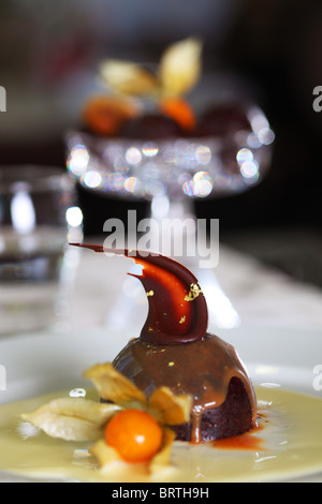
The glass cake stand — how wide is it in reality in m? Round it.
roughly 0.18m

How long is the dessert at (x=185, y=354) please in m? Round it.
About 0.09m, I think.

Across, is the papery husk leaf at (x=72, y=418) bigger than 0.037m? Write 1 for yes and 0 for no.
0

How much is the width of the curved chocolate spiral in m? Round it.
That'd be about 0.03m.

